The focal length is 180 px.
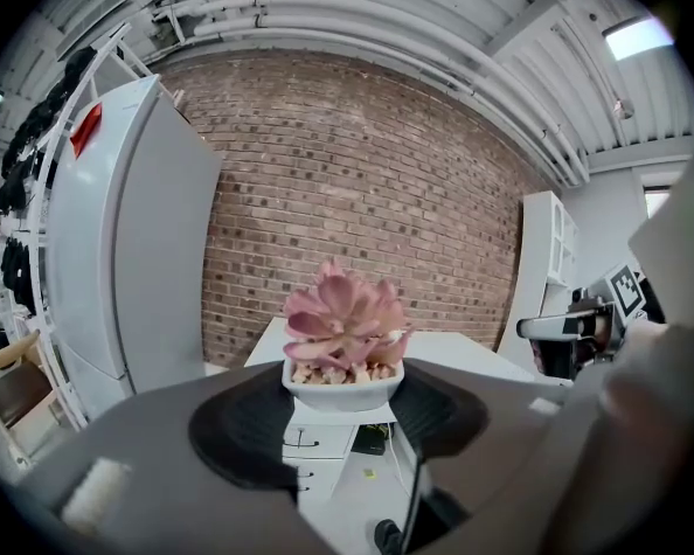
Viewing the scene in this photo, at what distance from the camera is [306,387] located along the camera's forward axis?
0.231 feet

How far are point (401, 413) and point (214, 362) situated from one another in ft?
3.986

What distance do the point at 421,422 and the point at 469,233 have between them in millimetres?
1322

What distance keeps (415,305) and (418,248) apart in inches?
13.60

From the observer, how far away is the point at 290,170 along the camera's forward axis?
0.802 m

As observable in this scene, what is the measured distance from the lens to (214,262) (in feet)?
2.592

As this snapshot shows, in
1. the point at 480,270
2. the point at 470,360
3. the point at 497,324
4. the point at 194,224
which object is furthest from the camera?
the point at 497,324

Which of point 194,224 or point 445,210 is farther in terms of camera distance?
point 445,210

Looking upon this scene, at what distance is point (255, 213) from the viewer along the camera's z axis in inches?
31.50

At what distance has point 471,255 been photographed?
3.511ft

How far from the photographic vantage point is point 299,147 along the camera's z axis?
31.14 inches

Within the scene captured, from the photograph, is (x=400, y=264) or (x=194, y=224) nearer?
(x=194, y=224)

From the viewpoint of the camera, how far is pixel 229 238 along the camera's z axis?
0.791 metres

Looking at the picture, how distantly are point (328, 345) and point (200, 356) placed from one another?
110.7cm

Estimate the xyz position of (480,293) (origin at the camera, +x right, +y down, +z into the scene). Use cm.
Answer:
(99.4, 12.4, 113.1)

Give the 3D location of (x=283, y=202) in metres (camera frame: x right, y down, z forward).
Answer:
(-0.321, -0.379, 0.819)

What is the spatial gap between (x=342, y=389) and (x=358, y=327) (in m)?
0.028

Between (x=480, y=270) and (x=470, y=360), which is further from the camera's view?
(x=480, y=270)

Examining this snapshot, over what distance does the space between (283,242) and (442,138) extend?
124.9cm

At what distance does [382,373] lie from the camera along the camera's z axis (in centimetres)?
7.3

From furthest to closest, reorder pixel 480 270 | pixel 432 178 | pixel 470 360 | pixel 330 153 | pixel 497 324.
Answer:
1. pixel 497 324
2. pixel 480 270
3. pixel 432 178
4. pixel 330 153
5. pixel 470 360

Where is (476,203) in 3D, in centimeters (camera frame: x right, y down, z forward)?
(91.7, -51.9, 103.5)

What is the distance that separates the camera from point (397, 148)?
0.887 meters
